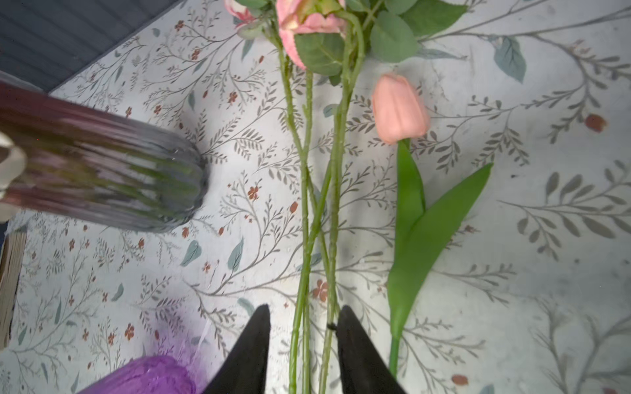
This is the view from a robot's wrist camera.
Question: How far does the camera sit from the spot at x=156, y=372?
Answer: 19.3cm

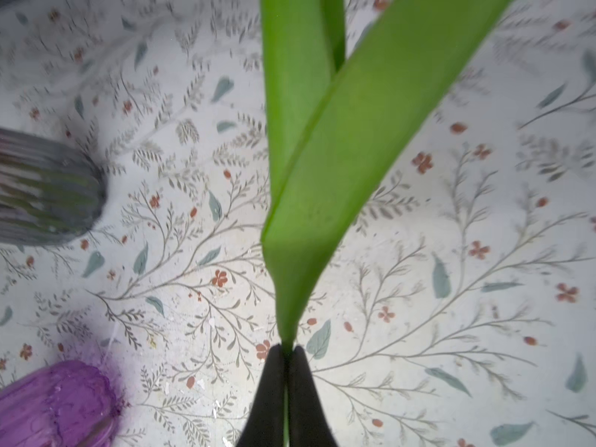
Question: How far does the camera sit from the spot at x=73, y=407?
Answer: 20.9cm

